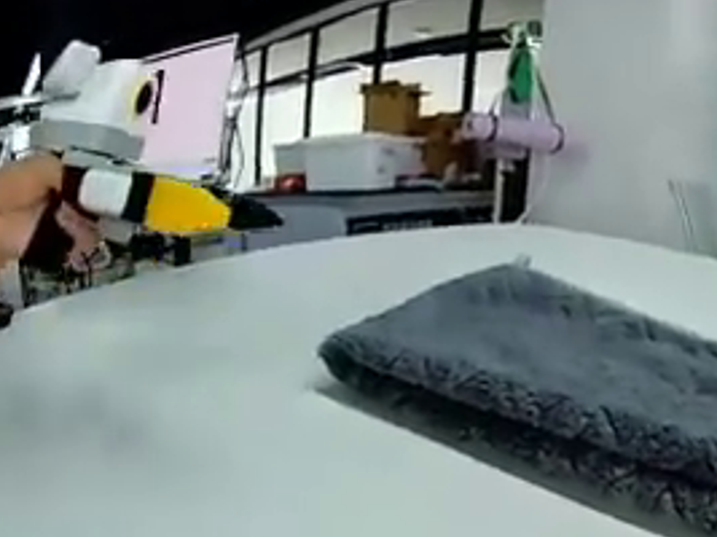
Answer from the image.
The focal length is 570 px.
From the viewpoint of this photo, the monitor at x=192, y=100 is 96cm away.
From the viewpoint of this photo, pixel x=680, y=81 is 237cm away.
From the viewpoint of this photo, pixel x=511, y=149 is 254cm away.
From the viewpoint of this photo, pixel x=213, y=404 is 34cm away.
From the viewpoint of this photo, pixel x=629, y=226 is 260cm away.
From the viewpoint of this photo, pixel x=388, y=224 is 262cm away.
